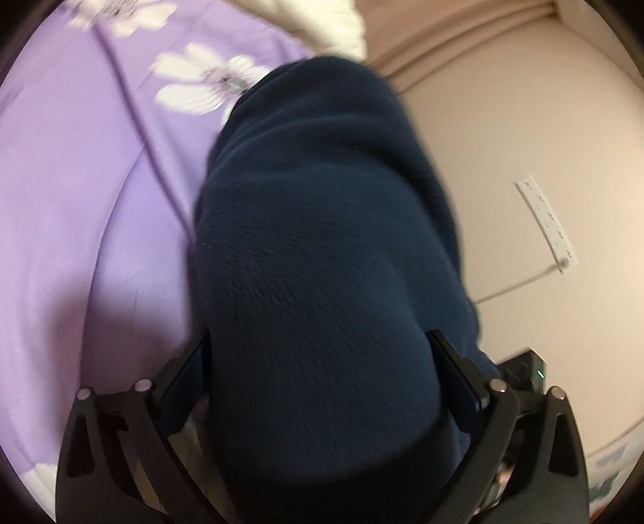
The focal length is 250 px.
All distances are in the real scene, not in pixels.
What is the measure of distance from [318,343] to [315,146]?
0.082 metres

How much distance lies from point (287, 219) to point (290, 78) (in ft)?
0.365

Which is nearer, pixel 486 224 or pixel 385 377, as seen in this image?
pixel 385 377

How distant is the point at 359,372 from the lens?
0.228 feet

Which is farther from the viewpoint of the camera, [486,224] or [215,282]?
[486,224]

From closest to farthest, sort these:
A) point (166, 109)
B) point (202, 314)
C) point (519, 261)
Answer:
point (202, 314) < point (166, 109) < point (519, 261)

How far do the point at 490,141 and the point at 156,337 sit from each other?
129.0cm

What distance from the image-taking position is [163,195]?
12.3cm

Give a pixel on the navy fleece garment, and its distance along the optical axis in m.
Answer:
[322, 249], 0.083 m

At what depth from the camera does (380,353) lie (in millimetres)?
72

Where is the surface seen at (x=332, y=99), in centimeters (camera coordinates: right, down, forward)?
(0.6, -8.9, 11.2)

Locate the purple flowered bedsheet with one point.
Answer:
(81,202)

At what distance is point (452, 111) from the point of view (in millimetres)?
1001

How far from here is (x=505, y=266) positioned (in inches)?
29.49

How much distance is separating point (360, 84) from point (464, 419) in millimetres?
163

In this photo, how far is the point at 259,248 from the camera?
3.40 inches

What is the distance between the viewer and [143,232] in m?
0.106

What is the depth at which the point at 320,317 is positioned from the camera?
0.247ft

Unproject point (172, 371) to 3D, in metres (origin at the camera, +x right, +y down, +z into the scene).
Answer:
(-0.053, 0.038, 0.070)
